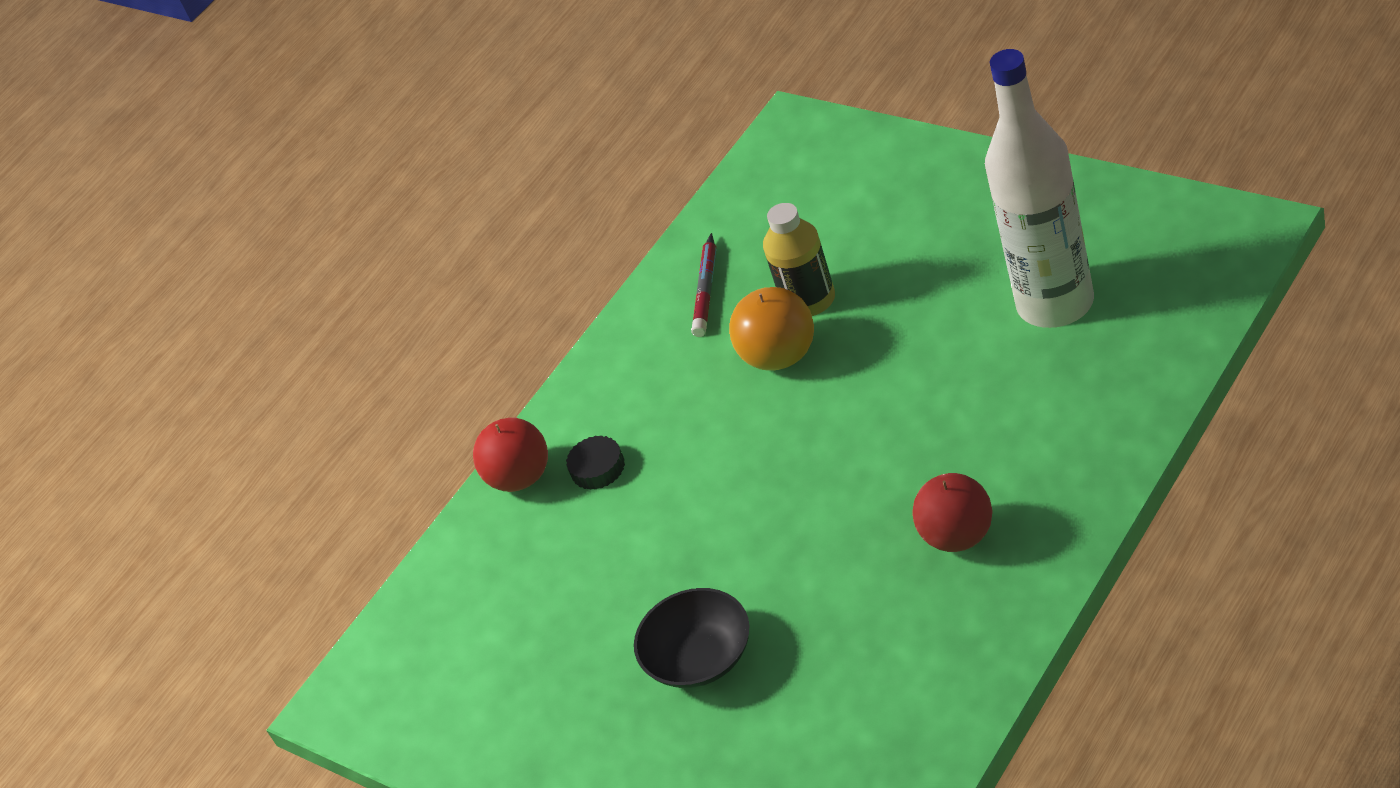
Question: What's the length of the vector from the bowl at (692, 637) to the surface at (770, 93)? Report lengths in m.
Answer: about 1.93 m

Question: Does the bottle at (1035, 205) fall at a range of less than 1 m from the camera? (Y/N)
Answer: N

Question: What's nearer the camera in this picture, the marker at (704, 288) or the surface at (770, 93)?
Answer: the marker at (704, 288)

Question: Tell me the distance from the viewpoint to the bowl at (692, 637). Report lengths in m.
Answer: about 2.02 m

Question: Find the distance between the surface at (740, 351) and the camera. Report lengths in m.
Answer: about 2.19 m

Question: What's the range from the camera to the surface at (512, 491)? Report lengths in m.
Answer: about 2.18 m

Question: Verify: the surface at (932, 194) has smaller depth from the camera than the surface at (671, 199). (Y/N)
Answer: Y

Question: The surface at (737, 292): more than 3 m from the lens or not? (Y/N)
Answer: N

